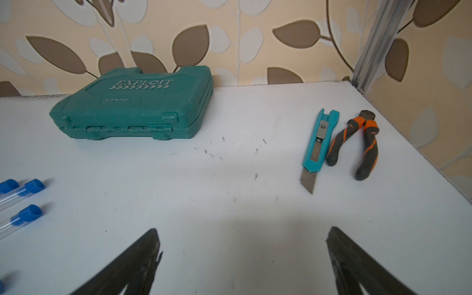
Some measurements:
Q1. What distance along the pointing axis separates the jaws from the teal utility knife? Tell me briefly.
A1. Around 22.0 centimetres forward.

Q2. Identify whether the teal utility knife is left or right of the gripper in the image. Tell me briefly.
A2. Right, as far as I can tell.

